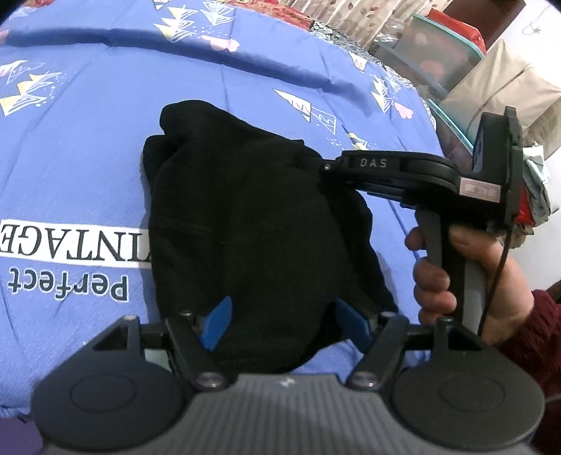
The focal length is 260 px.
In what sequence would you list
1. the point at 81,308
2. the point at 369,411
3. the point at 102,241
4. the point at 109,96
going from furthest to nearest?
1. the point at 109,96
2. the point at 102,241
3. the point at 81,308
4. the point at 369,411

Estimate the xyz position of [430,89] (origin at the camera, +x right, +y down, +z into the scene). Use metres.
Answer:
(0.601, -0.626, 0.845)

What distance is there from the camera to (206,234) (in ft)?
0.498

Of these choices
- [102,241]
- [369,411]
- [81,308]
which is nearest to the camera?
[369,411]

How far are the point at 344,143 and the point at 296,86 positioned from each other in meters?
0.205

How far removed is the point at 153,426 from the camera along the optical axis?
0.127ft

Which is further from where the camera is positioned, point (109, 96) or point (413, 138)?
point (413, 138)

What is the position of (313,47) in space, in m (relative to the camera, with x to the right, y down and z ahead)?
(0.066, -0.496, 0.541)

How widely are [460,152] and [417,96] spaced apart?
0.875 ft

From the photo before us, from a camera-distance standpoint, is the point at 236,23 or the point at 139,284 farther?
the point at 236,23

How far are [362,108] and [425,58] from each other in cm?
74.0

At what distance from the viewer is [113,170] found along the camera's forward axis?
197 mm

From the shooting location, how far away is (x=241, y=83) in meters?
0.421

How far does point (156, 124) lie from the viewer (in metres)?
0.257

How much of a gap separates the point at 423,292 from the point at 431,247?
0.034 meters

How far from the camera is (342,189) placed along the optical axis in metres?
0.195

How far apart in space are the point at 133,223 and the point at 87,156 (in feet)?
0.319

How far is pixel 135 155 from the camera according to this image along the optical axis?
8.66 inches

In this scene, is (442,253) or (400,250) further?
(400,250)

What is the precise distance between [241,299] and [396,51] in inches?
59.07

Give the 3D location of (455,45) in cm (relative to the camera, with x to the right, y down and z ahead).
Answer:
(75.2, -86.5, 73.1)

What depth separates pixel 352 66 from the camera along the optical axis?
61.2 centimetres

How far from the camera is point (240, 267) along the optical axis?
0.150 m
